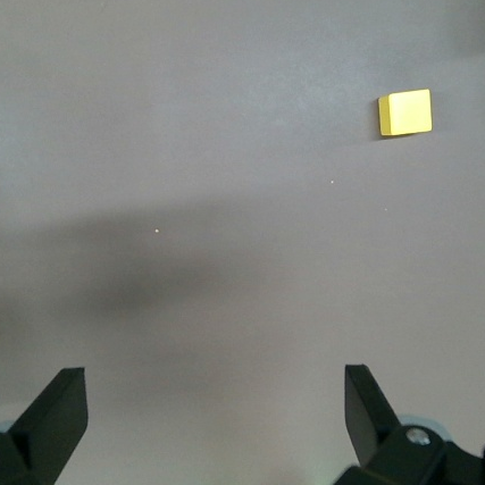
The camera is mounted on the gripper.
<question>Where along the depth axis is the yellow block at (407, 114), counting from the camera?
1) 52.7 centimeters 2) 115.6 centimeters 3) 24.0 centimeters</question>
<answer>1)</answer>
<question>Does the yellow block at (407, 114) measure less than 8 centimeters from side to side?
1) No 2) Yes</question>
<answer>2)</answer>
